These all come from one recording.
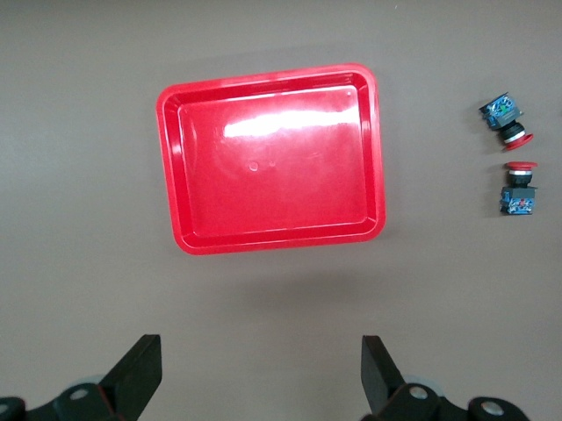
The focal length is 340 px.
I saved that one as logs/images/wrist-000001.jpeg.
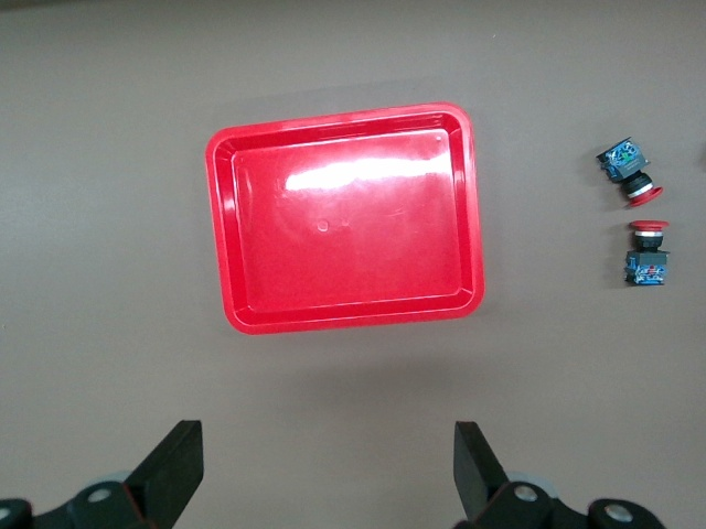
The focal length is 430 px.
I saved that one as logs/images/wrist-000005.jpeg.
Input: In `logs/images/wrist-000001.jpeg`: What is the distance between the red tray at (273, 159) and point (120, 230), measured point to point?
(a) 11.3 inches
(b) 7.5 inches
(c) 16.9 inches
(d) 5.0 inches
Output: (a)
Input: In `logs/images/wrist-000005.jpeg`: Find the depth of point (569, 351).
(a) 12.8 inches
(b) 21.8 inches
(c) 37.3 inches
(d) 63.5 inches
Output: (b)
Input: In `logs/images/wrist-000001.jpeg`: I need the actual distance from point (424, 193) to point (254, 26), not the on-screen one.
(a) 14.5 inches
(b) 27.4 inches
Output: (a)
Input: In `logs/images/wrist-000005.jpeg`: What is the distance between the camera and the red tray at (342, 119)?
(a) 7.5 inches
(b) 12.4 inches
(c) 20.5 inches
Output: (c)
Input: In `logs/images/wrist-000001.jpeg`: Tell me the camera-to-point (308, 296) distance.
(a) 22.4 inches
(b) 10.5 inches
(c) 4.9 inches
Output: (a)
